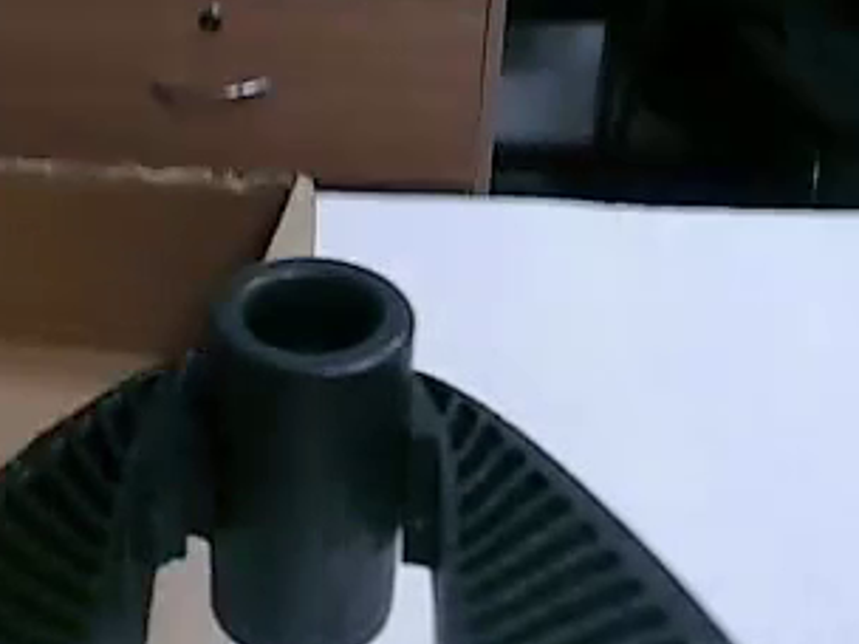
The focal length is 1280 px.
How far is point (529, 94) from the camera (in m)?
1.539
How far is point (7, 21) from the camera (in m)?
0.922
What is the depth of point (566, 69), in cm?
151.5
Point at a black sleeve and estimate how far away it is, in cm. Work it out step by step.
Position in the image: (309, 439)
Edges: (208, 455), (408, 468)
Apparent size = √((408 - 208)² + (468 - 455)²) = 200 px
Actual size ≈ 1.9 cm
Distance = focal length · actual size / apparent size = 1280 · 1.9 / 200 = 12.2 cm
